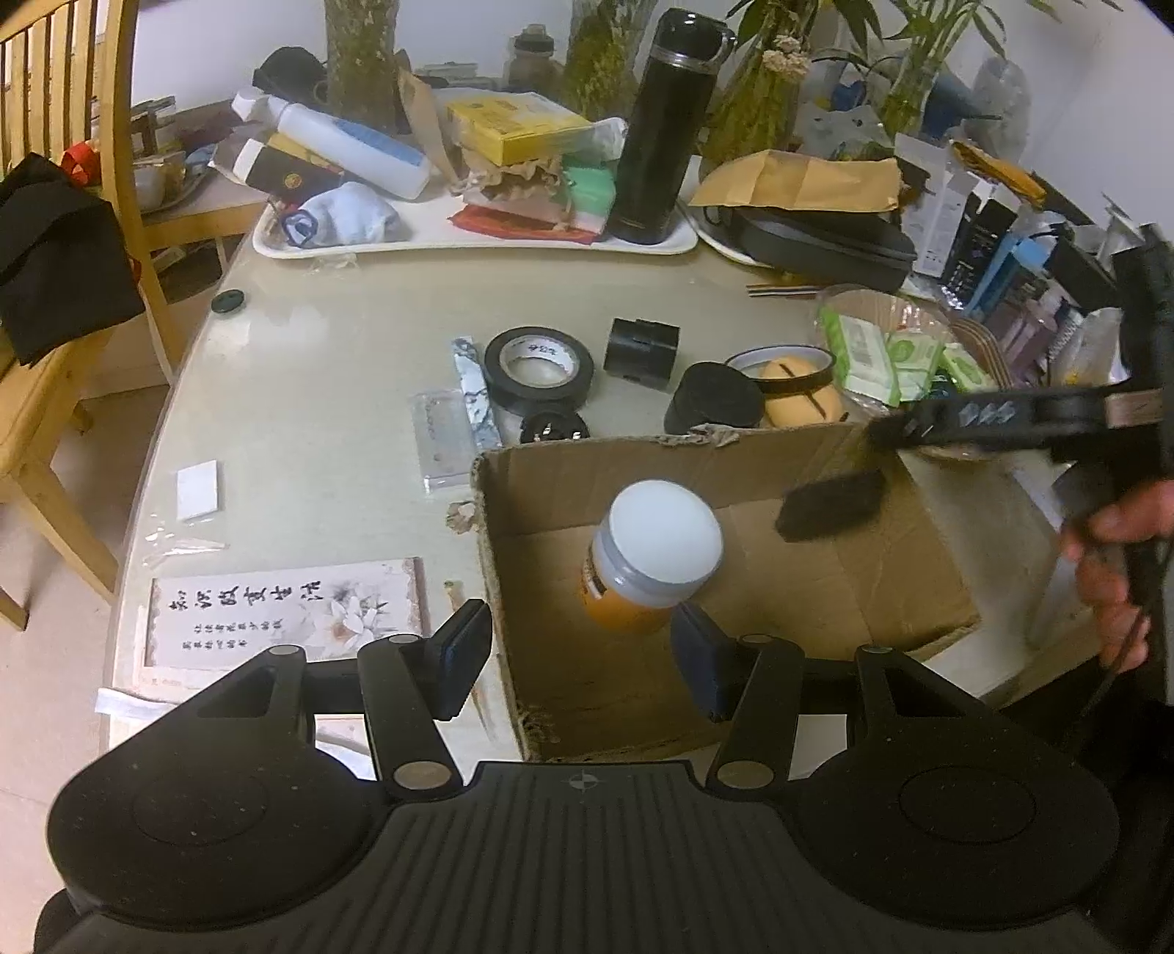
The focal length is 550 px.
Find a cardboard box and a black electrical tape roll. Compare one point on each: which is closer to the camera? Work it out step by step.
Cardboard box: at (588, 690), depth ~ 24.4 cm
Black electrical tape roll: at (552, 346), depth ~ 36.2 cm
Depths: 24.4 < 36.2
Closer: cardboard box
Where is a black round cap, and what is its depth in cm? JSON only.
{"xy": [715, 392], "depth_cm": 32.5}
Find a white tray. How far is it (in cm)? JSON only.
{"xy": [425, 216], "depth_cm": 45.8}
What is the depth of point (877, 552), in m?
0.28
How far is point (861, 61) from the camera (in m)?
0.78
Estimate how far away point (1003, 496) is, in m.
0.39
